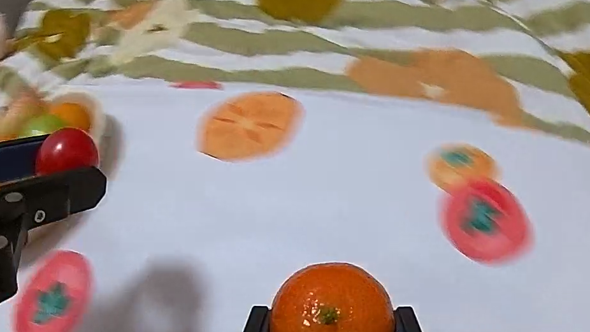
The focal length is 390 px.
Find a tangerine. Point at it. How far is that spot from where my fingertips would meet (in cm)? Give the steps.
Where the fingertips would meet: pixel (331, 326), depth ≈ 12.9 cm
Tangerine: pixel (332, 317), depth ≈ 10.1 cm
Forward = object depth − fingertip depth = 10.1 − 12.9 = -2.8 cm
Right of the fingertips ≈ 0.0 cm
Down from the fingertips ≈ -1.1 cm
Total distance = √(forward² + right² + down²) = √((-2.8)² + 0.0² + (-1.1)²) = 3.0 cm
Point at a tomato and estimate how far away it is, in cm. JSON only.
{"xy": [67, 147], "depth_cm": 14.3}
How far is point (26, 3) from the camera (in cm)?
93.5
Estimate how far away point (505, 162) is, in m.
0.26
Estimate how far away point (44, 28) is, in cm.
89.0
